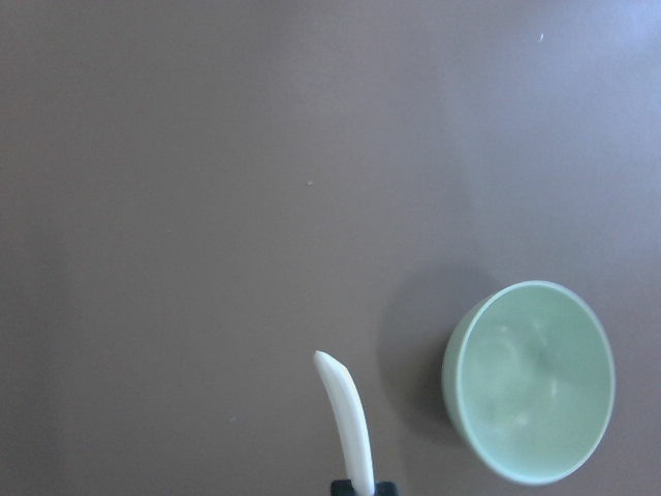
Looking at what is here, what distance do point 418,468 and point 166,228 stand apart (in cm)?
25.1

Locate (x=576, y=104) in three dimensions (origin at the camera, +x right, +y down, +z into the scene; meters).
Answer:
(0.240, -0.142, 0.468)

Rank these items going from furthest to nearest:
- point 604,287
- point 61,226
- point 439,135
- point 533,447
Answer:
1. point 604,287
2. point 439,135
3. point 533,447
4. point 61,226

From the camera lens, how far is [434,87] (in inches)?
16.36

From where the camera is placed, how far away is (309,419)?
1.103 feet

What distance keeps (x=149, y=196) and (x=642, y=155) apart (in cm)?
47.4

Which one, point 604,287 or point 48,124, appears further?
point 604,287

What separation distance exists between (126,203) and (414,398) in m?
0.250

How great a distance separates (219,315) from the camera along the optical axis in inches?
12.88

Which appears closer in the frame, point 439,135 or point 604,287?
point 439,135

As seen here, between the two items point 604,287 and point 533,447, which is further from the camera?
point 604,287

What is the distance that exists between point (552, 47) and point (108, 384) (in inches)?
19.08

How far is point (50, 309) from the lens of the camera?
0.295 meters

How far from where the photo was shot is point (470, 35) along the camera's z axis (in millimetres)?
437

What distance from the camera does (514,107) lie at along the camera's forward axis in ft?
1.449

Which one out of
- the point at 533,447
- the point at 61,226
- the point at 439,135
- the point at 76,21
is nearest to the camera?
the point at 61,226

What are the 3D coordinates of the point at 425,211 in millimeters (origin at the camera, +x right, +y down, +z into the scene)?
(77, -32, 394)

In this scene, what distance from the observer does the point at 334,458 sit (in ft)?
1.106

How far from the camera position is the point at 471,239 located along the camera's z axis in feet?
1.326

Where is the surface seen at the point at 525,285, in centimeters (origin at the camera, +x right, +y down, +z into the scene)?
(14.2, 2.6, 35.2)

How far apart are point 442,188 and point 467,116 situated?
0.074 meters

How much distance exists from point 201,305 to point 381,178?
0.558 ft

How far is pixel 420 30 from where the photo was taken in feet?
1.378
